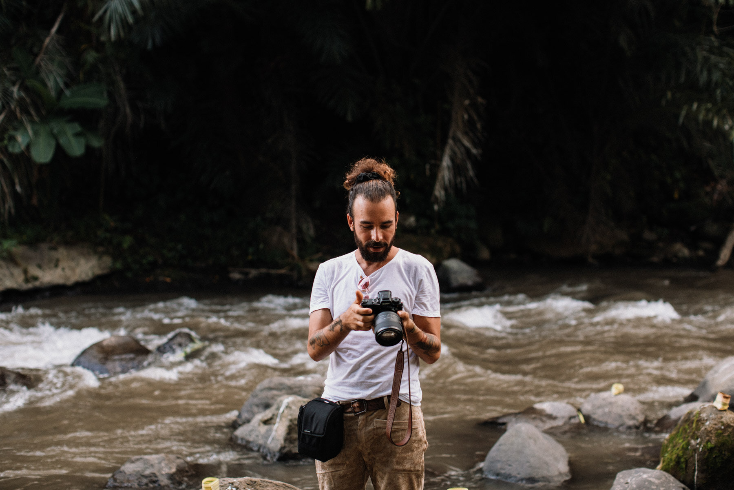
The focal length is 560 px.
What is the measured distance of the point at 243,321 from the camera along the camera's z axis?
7.49m

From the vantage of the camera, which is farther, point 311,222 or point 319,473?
point 311,222

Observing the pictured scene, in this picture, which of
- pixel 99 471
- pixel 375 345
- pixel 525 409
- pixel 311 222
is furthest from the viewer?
pixel 311 222

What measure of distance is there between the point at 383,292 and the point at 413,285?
0.22 m

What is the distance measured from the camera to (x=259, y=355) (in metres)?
6.07

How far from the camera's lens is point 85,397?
4.82 m

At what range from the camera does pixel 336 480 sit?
1.88 metres

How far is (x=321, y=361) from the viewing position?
5.97 m

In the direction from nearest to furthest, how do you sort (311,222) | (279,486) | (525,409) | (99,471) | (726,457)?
(279,486), (726,457), (99,471), (525,409), (311,222)

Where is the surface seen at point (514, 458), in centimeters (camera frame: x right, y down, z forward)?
(88, 128, 339)

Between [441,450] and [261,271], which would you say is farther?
[261,271]

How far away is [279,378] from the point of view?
4535mm

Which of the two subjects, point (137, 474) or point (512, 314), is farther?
point (512, 314)

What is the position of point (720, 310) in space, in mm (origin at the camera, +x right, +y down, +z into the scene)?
(4639, 854, 7414)

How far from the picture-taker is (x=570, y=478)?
3.34 m

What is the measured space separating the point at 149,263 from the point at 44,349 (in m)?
3.63

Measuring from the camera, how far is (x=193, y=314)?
7781mm

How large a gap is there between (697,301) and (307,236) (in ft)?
19.8

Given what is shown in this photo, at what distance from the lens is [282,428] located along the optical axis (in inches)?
146

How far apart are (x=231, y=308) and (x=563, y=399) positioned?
4.97 meters

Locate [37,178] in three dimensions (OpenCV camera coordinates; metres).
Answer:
(-5.05, -1.02, 8.66)

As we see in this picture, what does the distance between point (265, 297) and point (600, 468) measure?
6.16 m

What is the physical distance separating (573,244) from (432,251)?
3019 millimetres
